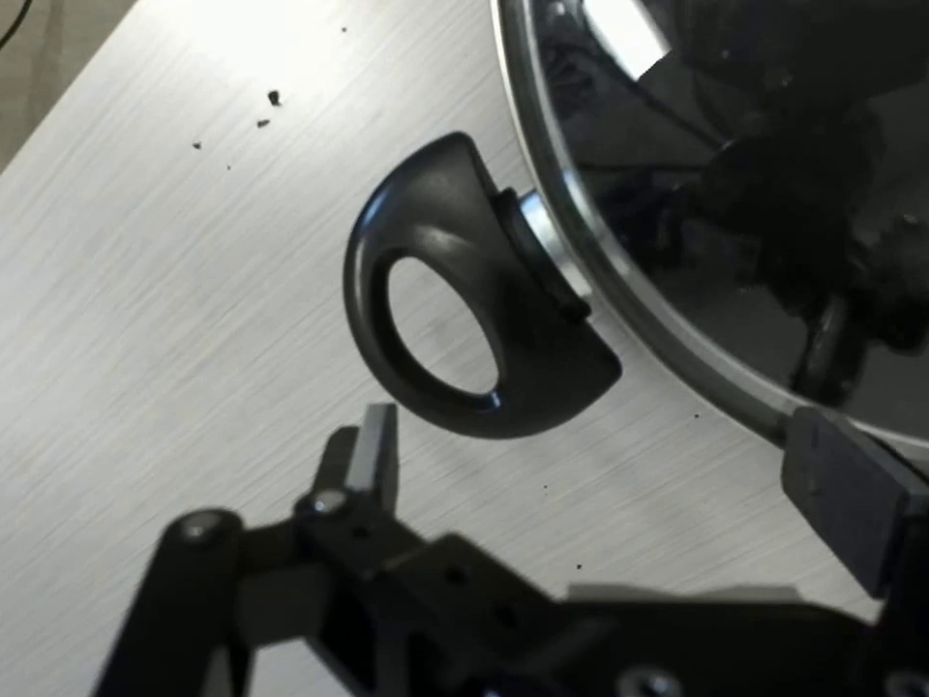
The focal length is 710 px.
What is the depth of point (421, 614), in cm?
8.8
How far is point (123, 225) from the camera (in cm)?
32.1
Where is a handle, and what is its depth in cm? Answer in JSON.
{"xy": [537, 340], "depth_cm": 18.2}
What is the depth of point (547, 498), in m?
0.328
